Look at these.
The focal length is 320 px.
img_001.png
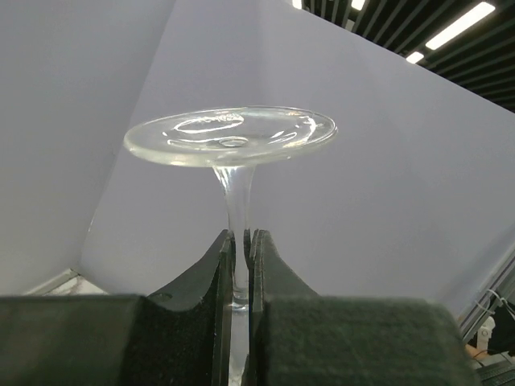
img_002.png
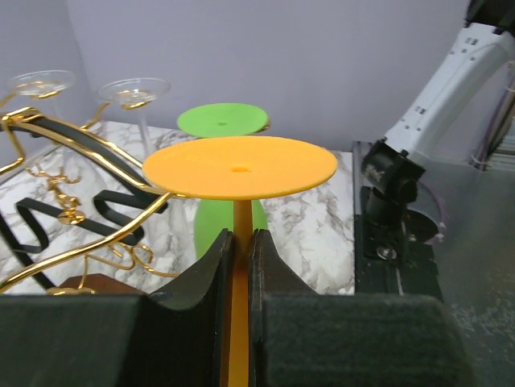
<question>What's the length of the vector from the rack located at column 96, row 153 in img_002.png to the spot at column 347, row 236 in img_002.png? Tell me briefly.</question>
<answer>Looks like 443 mm.</answer>
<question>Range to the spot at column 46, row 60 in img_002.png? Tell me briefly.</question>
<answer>736 mm.</answer>
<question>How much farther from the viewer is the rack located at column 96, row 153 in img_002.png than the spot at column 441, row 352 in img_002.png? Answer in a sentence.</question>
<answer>The rack located at column 96, row 153 in img_002.png sits 174 mm further back.</answer>
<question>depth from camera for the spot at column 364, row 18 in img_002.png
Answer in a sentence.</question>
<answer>It's about 652 mm away.</answer>
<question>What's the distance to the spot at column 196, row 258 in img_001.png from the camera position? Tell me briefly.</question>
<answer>Close to 919 mm.</answer>
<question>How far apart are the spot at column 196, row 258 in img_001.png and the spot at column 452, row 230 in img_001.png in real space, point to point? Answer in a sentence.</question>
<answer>That's roughly 673 mm.</answer>
